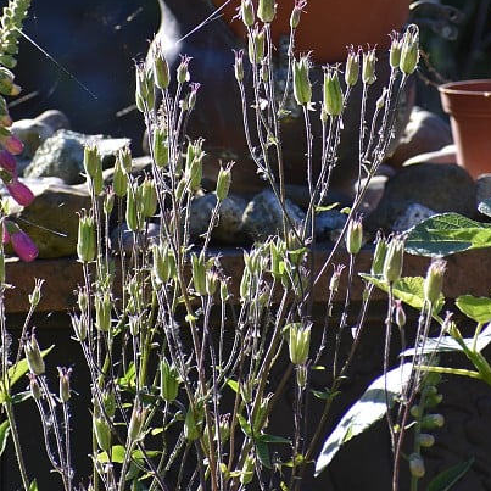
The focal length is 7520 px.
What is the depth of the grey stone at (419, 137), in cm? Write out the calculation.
Edge pixels: (424, 109), (396, 167)
True size ≈ 4.4 cm
Apparent size = √((424 − 396)² + (167 − 109)²) = 64 px
Depth = focal length × true size ÷ apparent size = 7520 × 4.4 ÷ 64 = 517.0 cm
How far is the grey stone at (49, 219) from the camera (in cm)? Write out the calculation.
Edge pixels: (8, 206), (89, 206)
True size ≈ 5.2 cm
Apparent size = 89 − 8 = 81 px
Depth = focal length × true size ÷ apparent size = 7520 × 5.2 ÷ 81 = 482.8 cm
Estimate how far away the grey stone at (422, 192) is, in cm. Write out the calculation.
Edge pixels: (367, 220), (477, 201)
True size ≈ 7.2 cm
Apparent size = √((477 − 367)² + (220 − 201)²) = 112 px
Depth = focal length × true size ÷ apparent size = 7520 × 7.2 ÷ 112 = 483.4 cm
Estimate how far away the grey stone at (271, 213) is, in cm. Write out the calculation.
Edge pixels: (242, 216), (304, 216)
True size ≈ 3.9 cm
Apparent size = 304 − 242 = 62 px
Depth = focal length × true size ÷ apparent size = 7520 × 3.9 ÷ 62 = 473.0 cm
